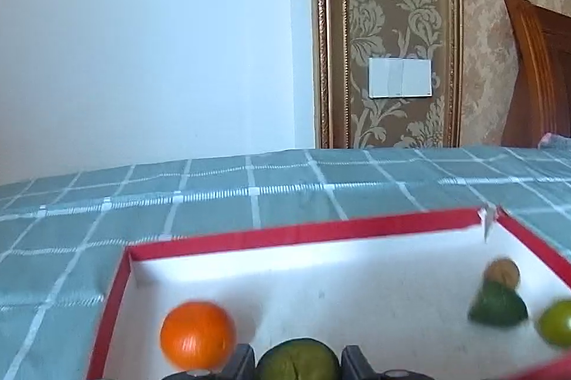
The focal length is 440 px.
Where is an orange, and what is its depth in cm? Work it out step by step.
Location: (199, 332)
Opposite edges: (159, 335), (235, 335)
Size in pixels = 235 - 159 = 76 px
Physical size ≈ 4.2 cm
Distance = focal length × physical size / size in pixels = 440 × 4.2 / 76 = 24.3 cm
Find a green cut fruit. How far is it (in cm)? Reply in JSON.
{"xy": [498, 306], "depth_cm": 26.2}
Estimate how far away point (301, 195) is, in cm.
50.8
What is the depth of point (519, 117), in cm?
109.6
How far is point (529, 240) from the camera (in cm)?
32.7
